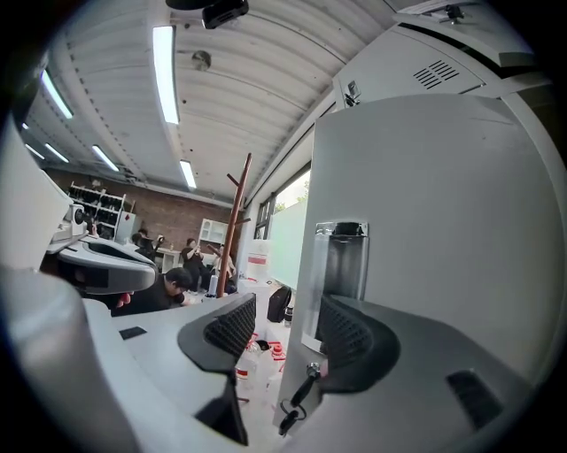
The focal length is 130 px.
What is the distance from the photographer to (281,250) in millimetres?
2401

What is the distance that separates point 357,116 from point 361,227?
12.5 centimetres

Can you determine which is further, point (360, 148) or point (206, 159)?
point (206, 159)

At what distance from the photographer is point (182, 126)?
62.16 inches

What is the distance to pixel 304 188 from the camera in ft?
6.883

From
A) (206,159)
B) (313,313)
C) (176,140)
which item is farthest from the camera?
(206,159)

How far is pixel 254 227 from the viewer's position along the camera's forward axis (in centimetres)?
390.2

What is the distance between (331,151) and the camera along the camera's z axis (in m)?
0.123

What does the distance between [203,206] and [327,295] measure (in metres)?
4.982

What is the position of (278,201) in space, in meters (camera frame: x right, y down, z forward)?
(-0.176, -0.629, 3.030)

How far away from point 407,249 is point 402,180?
52 millimetres

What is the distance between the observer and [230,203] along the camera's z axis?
4290mm

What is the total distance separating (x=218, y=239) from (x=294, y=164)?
3.454 metres

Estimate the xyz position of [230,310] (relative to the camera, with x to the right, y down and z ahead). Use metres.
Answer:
(-0.031, 0.047, 0.066)

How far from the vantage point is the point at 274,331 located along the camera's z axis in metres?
1.385

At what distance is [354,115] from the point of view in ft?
0.371

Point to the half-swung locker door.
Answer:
(443,231)

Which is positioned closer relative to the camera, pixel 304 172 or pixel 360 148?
pixel 360 148
